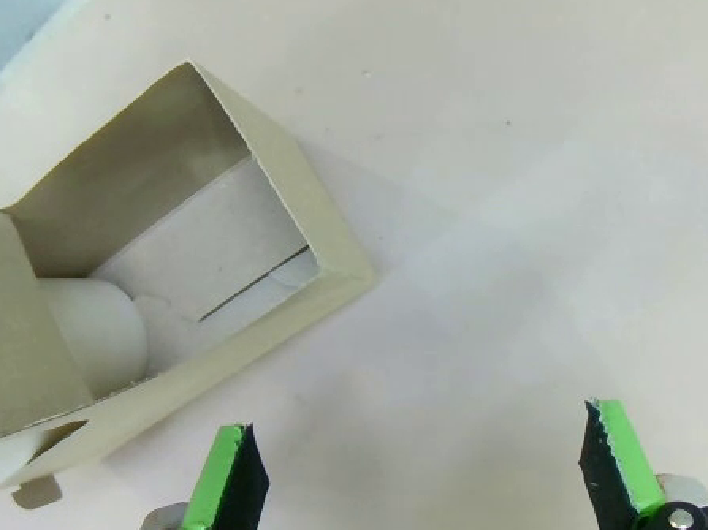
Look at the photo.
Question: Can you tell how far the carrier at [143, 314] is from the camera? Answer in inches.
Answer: 10.8 in

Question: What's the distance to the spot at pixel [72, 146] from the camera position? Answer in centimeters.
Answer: 29.6 cm

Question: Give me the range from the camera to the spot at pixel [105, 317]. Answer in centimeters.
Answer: 24.1 cm

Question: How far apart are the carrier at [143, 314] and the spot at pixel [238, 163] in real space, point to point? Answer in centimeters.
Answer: 8.8 cm

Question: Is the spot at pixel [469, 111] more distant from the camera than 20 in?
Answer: no

